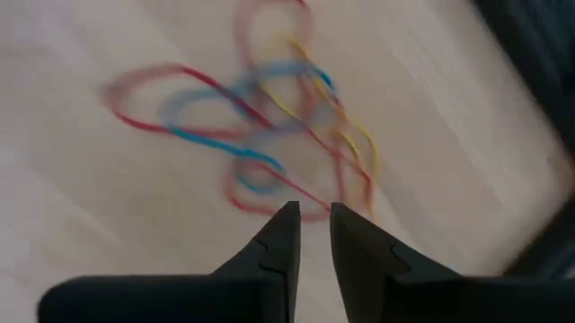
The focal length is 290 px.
From the viewpoint of this photo, the spot at (401, 196) is 18.6 centimetres away.
Looking at the spot at (36, 180) and the spot at (412, 135), the camera sits closer to the spot at (36, 180).
The spot at (390, 211) is at a depth of 18.6 centimetres.
Relative to the camera, the spot at (450, 48) sits at a depth of 18.4 centimetres.
From the look of it, the spot at (100, 112) is 14.7 centimetres from the camera.
The 3D distance between the spot at (412, 135) and the spot at (450, 48) comes to 6.1 centimetres.
The spot at (242, 121) is at a depth of 16.2 centimetres.
Measured in 3D, the distance from the spot at (401, 196) to the spot at (242, 121) is 11.0 centimetres.
